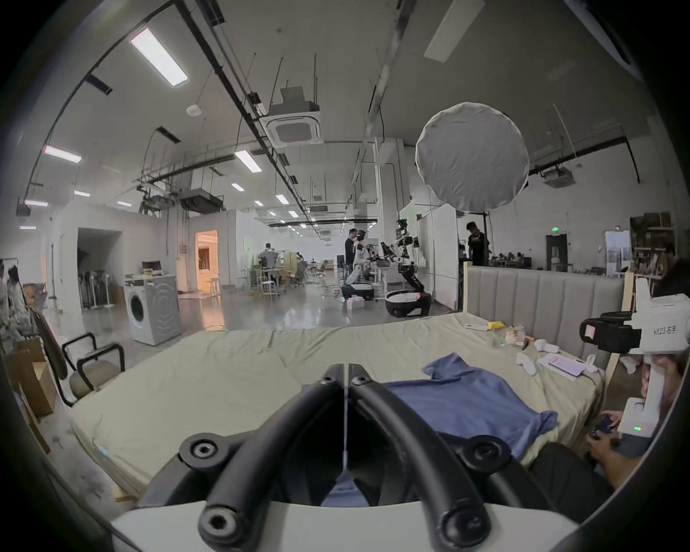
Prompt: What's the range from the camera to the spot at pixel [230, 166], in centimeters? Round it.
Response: around 615 centimeters

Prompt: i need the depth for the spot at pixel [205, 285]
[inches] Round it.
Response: around 254 inches

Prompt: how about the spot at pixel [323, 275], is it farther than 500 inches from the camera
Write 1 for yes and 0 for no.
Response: 0

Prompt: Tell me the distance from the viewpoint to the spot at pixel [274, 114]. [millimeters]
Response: around 2484 millimeters

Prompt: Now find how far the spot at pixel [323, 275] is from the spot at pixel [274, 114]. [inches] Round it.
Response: around 219 inches

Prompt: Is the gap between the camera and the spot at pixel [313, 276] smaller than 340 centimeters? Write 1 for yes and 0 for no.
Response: 0

